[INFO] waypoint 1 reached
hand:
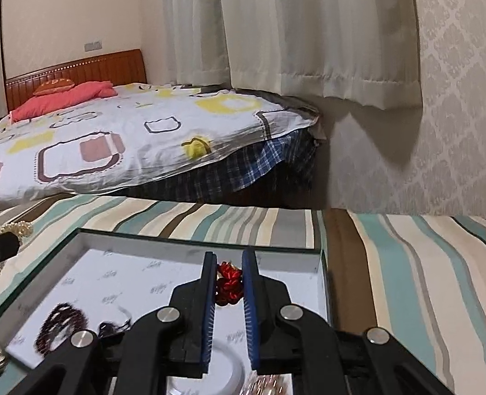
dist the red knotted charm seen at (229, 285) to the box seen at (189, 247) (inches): 9
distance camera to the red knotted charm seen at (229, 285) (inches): 4
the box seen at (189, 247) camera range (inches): 13
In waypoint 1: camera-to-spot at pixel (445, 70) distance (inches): 21
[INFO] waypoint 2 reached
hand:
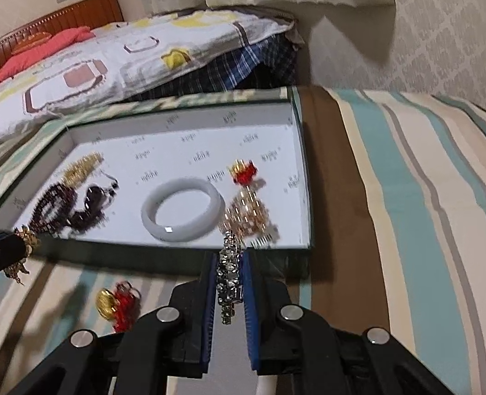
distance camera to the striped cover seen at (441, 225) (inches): 7
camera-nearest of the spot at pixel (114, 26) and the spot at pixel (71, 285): spot at pixel (71, 285)
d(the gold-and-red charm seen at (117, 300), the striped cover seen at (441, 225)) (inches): 10
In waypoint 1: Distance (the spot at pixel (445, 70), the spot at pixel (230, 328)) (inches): 30
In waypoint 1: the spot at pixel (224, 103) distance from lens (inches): 40
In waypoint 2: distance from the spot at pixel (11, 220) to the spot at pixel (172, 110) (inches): 10
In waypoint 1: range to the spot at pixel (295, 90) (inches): 34
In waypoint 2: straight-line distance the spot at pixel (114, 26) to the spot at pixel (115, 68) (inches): 70
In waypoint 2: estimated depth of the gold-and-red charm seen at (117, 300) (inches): 7
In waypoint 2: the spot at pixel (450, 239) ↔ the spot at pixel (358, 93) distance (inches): 13
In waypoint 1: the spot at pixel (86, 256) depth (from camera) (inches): 14
